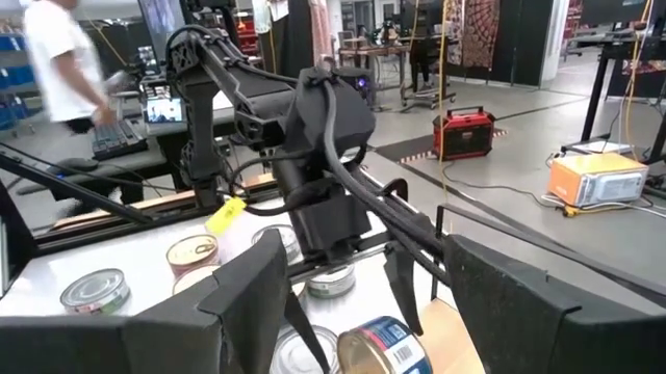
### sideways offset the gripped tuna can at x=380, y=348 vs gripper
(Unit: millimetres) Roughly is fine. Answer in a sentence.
Laterally, the gripped tuna can at x=380, y=348 lies away from the gripper tips by 25 mm to the right.

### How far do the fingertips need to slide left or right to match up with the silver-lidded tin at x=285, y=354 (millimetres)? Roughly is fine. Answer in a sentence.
For the fingers to line up with the silver-lidded tin at x=285, y=354, the hand should shift 70 mm to the left.

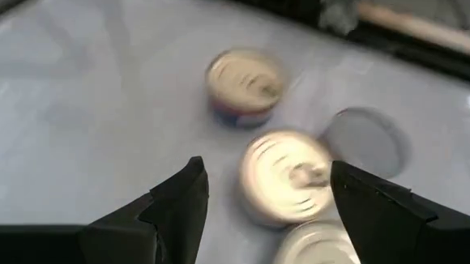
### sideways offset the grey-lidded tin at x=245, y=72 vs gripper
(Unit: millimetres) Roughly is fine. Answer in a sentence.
Laterally, the grey-lidded tin at x=245, y=72 lies away from the gripper tips by 13 mm to the left.

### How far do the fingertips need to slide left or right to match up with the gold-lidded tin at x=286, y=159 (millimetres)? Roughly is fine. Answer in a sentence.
For the fingers to line up with the gold-lidded tin at x=286, y=159, the hand should shift 23 mm to the right.

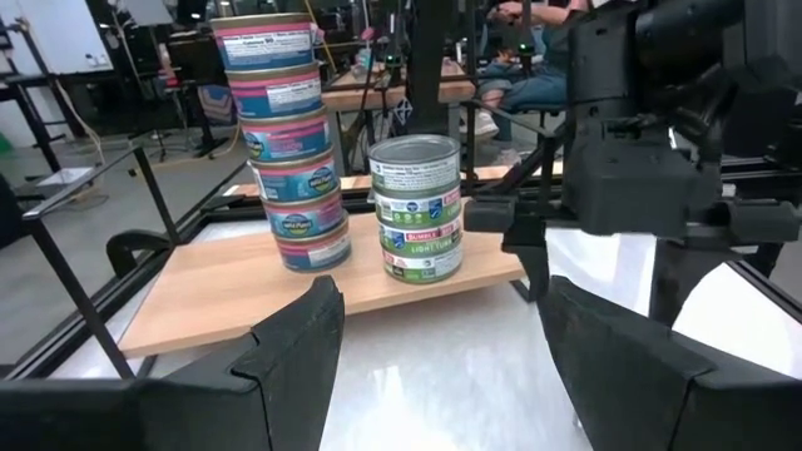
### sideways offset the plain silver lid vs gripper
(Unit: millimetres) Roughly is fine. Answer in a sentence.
Laterally, the plain silver lid lies away from the gripper tips by 3 mm to the left.

